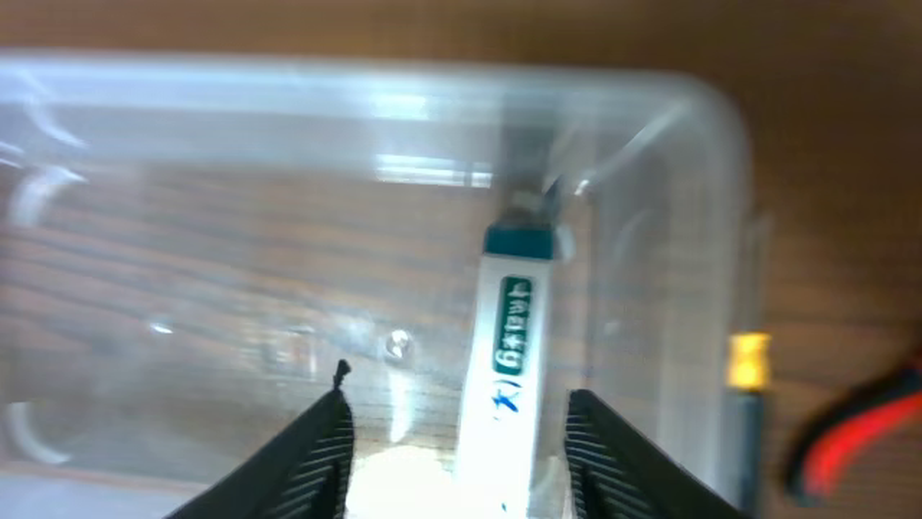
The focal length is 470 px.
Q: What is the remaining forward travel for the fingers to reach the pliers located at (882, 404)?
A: 77 millimeters.
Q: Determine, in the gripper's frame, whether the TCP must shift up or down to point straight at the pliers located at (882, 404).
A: Down.
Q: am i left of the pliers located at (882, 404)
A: Yes.
